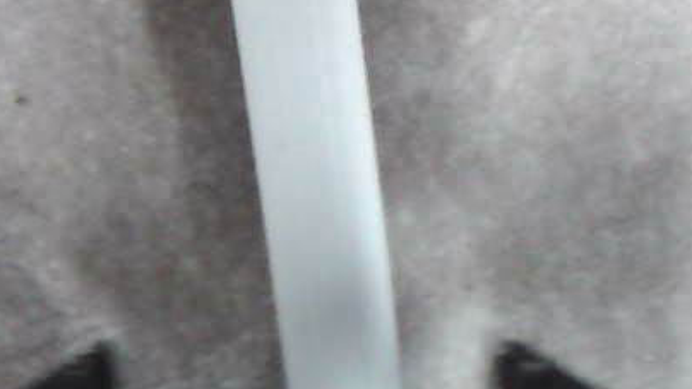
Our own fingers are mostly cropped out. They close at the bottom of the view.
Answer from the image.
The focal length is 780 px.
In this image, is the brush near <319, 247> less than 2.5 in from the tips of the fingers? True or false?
true
